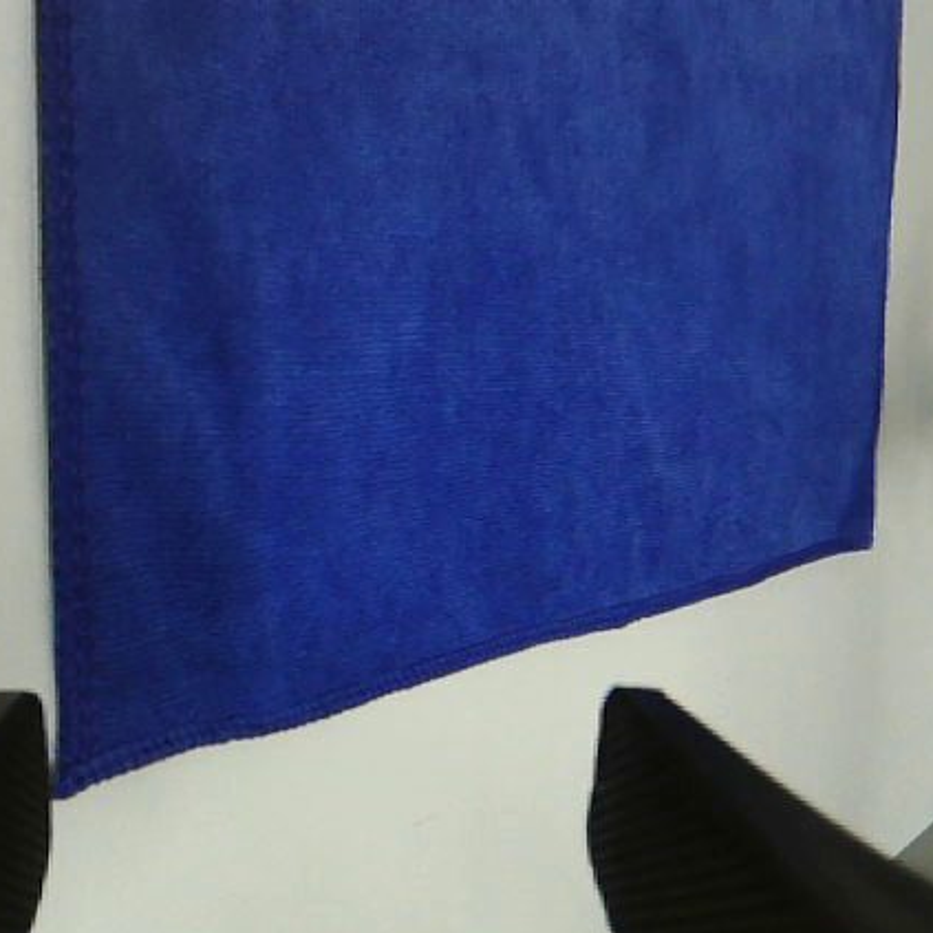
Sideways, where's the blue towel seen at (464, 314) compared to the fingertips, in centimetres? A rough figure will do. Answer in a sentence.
The side offset from the fingertips to the blue towel seen at (464, 314) works out to 3 centimetres to the right.
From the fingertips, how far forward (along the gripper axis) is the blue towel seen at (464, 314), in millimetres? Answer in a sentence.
The axial distance from the jaws to the blue towel seen at (464, 314) is 115 millimetres.
